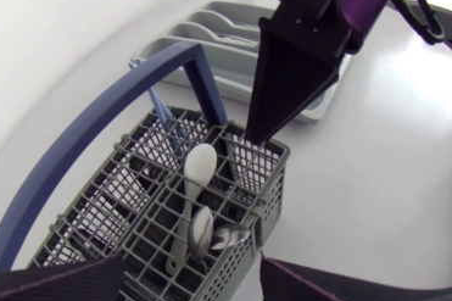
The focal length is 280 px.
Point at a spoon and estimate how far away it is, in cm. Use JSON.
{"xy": [200, 163], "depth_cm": 21.8}
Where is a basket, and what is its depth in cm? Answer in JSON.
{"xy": [118, 218], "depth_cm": 21.7}
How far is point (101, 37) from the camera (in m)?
0.674
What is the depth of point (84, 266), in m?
0.076
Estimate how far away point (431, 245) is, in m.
0.252
